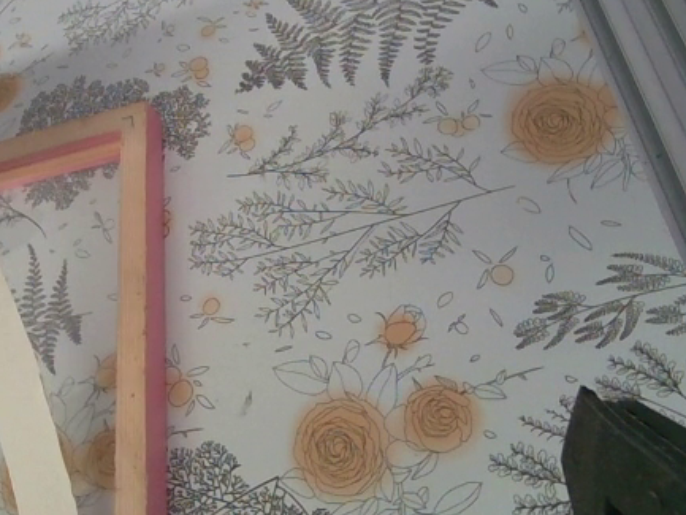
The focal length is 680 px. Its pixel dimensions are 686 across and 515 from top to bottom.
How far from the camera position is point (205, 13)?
392 millimetres

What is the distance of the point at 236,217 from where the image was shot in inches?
13.18

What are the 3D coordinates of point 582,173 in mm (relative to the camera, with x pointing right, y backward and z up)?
(102, -306, 37)

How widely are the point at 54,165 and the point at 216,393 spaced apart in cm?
16.8

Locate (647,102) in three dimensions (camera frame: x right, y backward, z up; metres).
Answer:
(0.135, -0.322, 0.070)

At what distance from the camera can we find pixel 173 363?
31.3cm

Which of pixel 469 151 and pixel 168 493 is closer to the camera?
pixel 168 493

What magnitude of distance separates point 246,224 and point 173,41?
0.445 ft

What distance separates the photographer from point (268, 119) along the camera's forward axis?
0.35 m

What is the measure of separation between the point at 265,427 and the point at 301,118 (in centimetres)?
15.5

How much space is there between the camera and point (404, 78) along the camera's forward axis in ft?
1.13

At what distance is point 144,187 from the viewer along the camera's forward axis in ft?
1.08

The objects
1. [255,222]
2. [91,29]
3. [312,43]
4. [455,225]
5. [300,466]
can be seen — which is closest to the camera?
[300,466]

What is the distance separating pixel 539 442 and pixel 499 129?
0.455 ft

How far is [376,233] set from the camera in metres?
0.32

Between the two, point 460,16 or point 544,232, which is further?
point 460,16

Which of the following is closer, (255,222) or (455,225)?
(455,225)

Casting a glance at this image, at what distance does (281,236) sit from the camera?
0.33 meters

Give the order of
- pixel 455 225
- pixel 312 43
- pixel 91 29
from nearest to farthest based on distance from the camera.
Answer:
pixel 455 225
pixel 312 43
pixel 91 29

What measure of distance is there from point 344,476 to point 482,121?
0.17 meters

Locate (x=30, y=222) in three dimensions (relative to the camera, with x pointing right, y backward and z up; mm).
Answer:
(-175, -362, 19)

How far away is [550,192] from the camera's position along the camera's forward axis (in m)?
0.31

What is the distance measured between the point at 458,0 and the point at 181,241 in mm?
189
